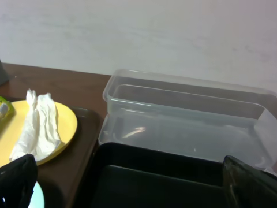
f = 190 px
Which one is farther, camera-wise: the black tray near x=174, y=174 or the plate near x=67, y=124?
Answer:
My answer is the plate.
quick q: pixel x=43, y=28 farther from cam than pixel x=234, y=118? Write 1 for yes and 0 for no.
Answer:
1
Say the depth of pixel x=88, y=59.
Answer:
Estimated at 0.596 metres.
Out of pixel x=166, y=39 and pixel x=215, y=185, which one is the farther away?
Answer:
Pixel x=166, y=39 is deeper.
